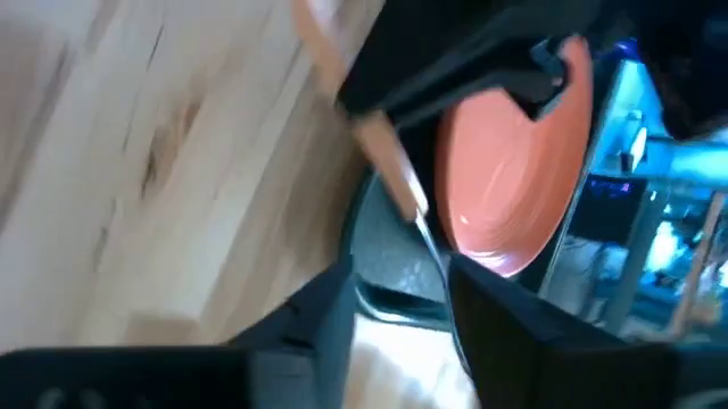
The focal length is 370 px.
measured depth of pixel (663, 46)	12.9 cm
pixel (338, 253) depth from viewpoint	25.1 cm
how much farther pixel (573, 126) is than pixel (157, 39)	24.3 cm
